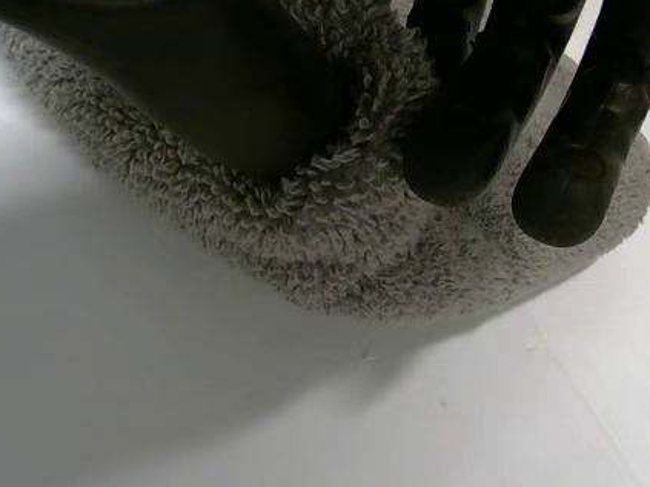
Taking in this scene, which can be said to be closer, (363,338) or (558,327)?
(363,338)

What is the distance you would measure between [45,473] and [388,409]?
0.07 metres

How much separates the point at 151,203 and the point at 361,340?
60 millimetres

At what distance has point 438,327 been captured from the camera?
0.551 ft

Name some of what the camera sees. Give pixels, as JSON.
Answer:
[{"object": "towel", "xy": [329, 240]}]

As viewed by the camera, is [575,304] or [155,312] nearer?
[155,312]

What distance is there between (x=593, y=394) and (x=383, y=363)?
8.4 centimetres

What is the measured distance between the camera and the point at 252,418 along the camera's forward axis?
0.422 ft

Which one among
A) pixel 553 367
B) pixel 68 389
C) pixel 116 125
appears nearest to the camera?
pixel 68 389

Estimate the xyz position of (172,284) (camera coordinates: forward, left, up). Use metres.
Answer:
(0.135, 0.033, -0.009)

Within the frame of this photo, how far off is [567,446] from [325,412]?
0.08m

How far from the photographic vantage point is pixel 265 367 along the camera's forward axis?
5.35 inches

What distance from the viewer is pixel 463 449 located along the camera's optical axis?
0.15 m

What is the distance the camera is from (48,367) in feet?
0.38

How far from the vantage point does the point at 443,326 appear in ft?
0.56

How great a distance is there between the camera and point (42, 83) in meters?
0.14

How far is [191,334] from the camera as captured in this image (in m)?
0.13

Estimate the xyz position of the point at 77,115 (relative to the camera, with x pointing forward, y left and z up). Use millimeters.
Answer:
(140, 55, 29)
